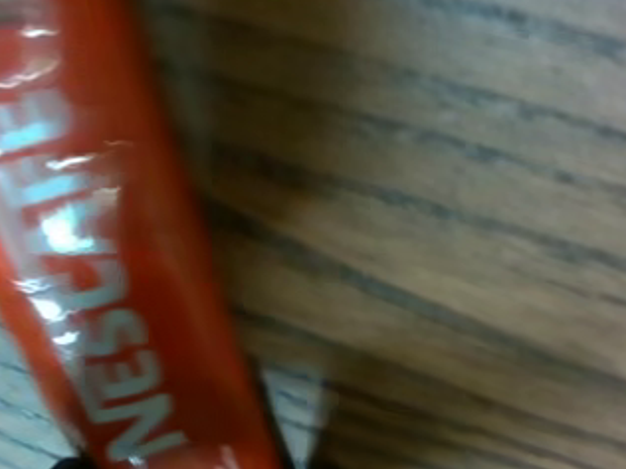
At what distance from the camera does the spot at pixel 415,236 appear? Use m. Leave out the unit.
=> 0.081
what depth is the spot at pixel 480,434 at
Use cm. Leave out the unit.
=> 9.4
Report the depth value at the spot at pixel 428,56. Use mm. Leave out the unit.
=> 73
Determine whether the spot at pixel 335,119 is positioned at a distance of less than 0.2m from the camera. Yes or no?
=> yes
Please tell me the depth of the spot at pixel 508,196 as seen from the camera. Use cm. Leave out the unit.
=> 8.0
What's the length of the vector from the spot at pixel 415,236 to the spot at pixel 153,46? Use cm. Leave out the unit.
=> 3.8
